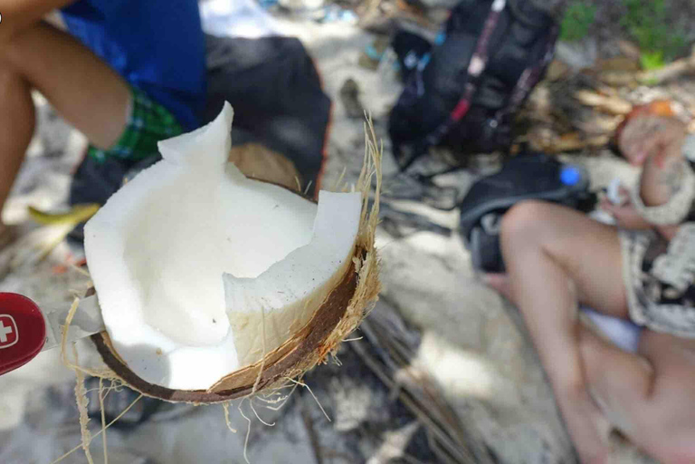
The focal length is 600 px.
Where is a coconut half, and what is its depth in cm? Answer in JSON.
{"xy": [223, 272], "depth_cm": 24.1}
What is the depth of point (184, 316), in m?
0.240
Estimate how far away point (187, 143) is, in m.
0.231
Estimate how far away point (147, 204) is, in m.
0.230
